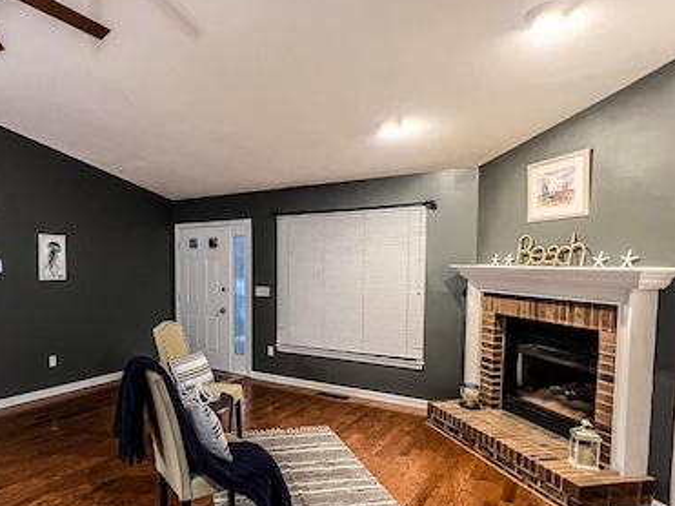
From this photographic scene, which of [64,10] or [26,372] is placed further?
[26,372]

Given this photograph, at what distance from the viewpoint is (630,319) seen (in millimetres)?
3043

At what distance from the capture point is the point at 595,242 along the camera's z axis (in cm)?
346

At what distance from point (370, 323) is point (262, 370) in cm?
154

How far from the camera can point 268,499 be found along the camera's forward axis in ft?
7.18

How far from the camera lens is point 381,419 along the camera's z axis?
14.2ft

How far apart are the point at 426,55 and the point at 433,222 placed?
81.0 inches

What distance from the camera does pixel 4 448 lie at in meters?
3.08

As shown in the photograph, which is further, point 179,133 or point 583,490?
point 179,133

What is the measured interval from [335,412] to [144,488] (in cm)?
210

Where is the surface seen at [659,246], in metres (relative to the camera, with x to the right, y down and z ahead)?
(1.79, -0.01, 3.12)

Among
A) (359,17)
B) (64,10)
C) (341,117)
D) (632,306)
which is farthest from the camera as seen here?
(341,117)

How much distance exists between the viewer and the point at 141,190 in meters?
5.68

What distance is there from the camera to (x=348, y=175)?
4.99 metres

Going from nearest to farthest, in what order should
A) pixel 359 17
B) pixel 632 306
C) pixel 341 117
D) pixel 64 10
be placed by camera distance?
pixel 64 10, pixel 359 17, pixel 632 306, pixel 341 117

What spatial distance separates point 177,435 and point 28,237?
136 inches

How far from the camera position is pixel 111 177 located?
5.25 metres

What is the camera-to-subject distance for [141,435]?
215 cm

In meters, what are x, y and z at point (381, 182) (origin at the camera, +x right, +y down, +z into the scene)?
(0.37, -0.68, 4.99)

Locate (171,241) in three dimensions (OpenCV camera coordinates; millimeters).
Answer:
(-2277, -155, 6154)

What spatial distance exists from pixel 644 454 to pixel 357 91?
2.81 meters

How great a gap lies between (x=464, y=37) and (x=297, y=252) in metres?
3.07
